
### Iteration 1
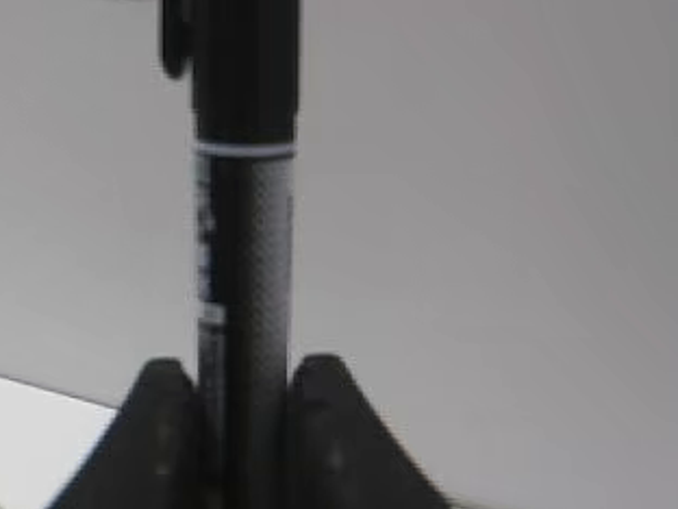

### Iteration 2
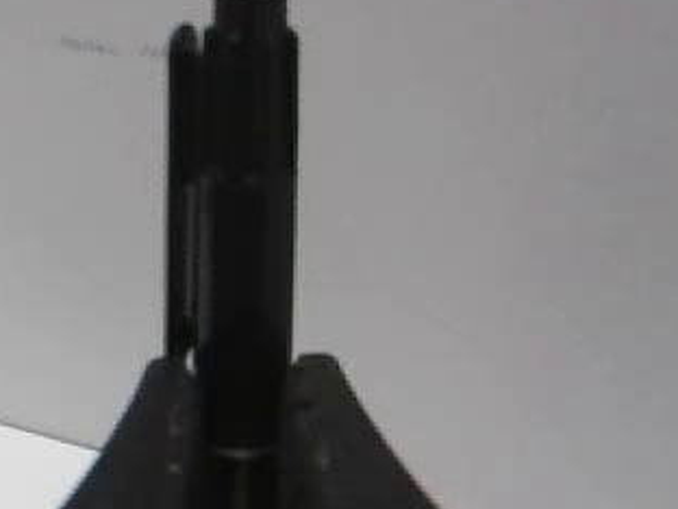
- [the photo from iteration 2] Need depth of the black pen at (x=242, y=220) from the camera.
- 105 millimetres
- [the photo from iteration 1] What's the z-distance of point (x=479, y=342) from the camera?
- 347 millimetres
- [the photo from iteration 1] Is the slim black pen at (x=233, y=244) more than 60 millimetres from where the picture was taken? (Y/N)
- Y
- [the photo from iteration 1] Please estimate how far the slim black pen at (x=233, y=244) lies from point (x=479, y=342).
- 251 millimetres
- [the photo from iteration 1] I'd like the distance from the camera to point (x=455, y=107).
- 310 millimetres
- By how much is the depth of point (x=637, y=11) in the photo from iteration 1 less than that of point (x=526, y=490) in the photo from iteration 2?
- 90 millimetres
